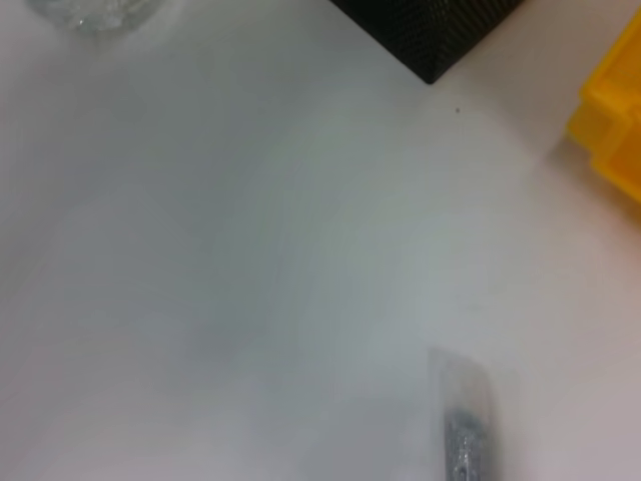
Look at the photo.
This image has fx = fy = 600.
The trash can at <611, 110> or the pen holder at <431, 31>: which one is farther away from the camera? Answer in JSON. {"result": "pen holder"}
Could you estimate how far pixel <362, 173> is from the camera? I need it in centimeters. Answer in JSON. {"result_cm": 23.1}
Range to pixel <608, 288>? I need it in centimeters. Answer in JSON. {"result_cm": 21.6}
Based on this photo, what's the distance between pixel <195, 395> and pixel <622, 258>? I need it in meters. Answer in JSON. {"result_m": 0.159}
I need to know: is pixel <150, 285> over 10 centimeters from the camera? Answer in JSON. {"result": true}
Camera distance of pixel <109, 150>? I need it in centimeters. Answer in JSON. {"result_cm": 23.8}
